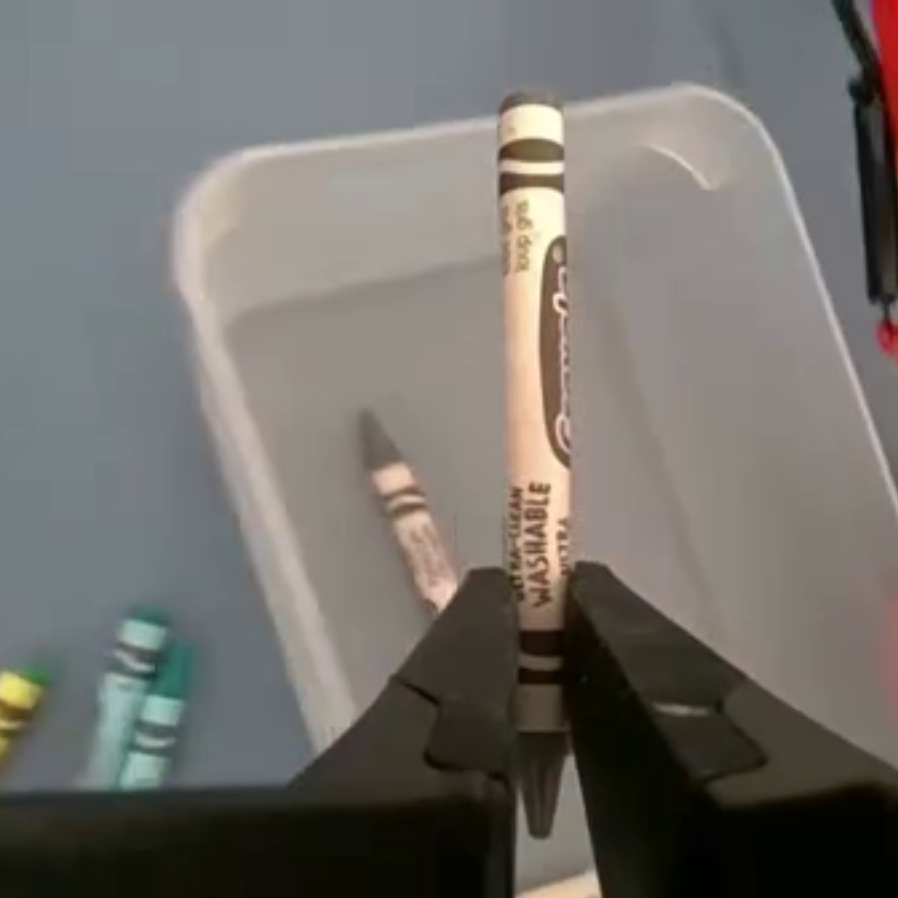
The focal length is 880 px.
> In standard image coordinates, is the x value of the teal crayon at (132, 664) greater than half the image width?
No
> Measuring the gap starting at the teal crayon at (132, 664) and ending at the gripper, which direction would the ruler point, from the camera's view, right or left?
Right
